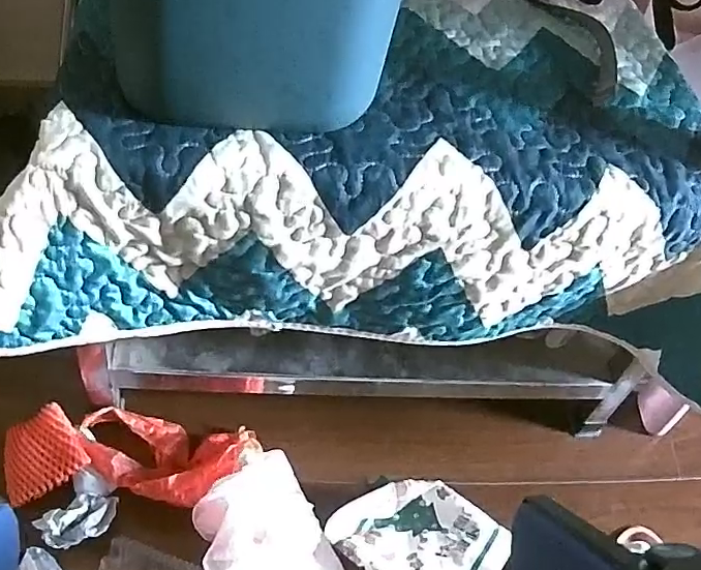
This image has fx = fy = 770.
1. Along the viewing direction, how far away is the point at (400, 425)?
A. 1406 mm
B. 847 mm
B. 847 mm
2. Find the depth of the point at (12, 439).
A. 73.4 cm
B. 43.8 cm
A. 73.4 cm
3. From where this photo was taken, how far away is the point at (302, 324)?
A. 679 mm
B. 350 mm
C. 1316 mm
A. 679 mm
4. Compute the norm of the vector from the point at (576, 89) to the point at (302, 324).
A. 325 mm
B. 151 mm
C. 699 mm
A. 325 mm
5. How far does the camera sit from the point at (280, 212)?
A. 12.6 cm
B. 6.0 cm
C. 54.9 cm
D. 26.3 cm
C. 54.9 cm
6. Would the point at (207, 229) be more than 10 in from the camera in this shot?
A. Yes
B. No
A. Yes
